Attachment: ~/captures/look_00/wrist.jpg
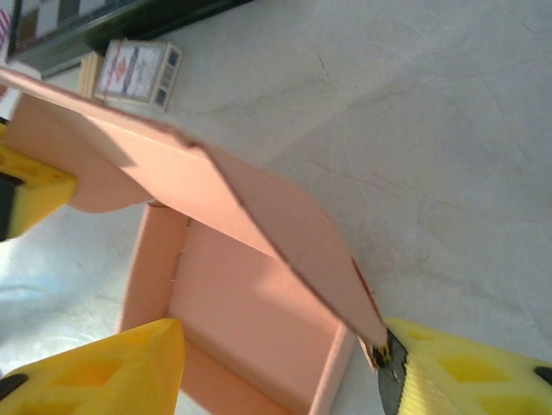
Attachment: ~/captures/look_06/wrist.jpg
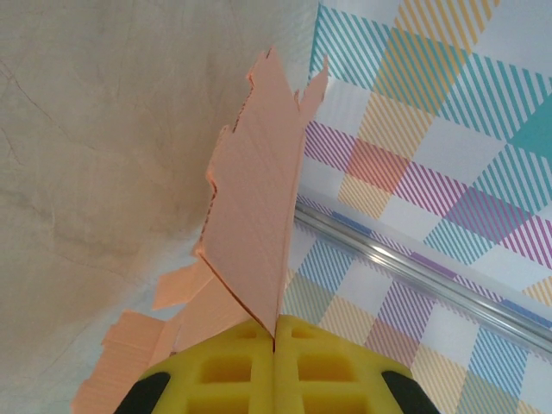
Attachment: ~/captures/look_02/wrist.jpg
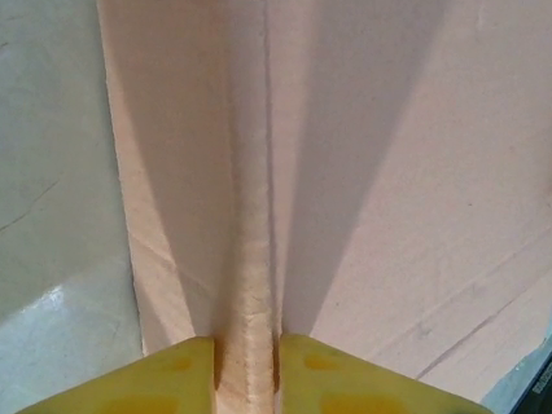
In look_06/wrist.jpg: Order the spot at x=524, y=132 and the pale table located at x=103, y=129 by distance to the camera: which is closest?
The pale table located at x=103, y=129 sits closer.
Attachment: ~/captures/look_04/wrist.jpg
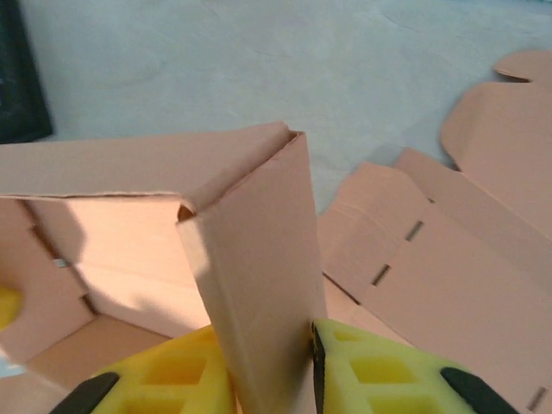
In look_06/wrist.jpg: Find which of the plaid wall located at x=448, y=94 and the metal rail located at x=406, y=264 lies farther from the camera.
The metal rail, by depth.
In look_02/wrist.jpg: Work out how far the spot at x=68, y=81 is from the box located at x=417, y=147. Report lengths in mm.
approx 68 millimetres
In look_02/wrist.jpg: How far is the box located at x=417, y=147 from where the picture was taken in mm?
About 101 millimetres from the camera.
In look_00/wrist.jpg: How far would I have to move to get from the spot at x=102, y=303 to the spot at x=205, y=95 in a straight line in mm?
My estimate is 217 millimetres.
